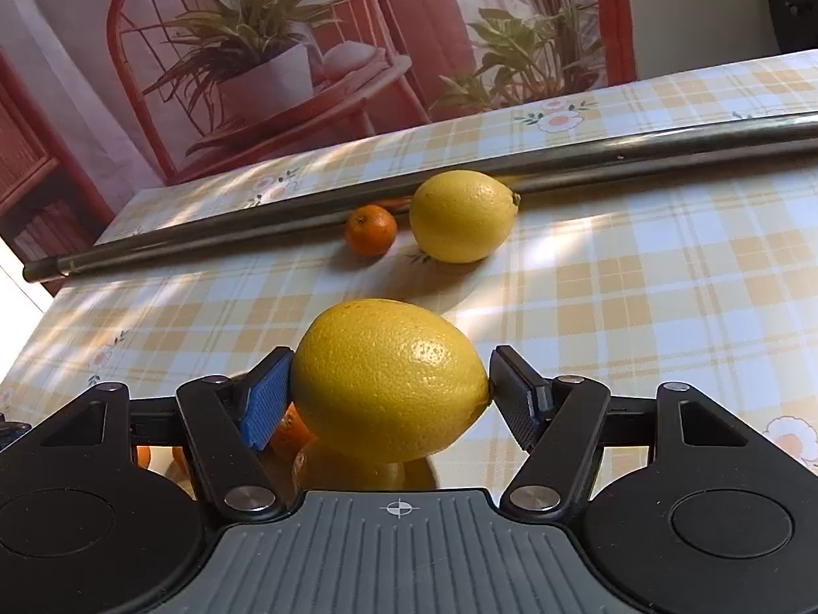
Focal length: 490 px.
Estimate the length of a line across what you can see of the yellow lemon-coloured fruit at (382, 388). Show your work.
True size ≈ 4.5 cm
Edge pixels: (341, 451), (433, 313)
Apparent size = √((433 - 341)² + (451 - 313)²) = 166 px
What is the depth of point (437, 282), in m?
0.289
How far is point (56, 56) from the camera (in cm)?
51.9
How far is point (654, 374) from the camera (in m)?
0.191
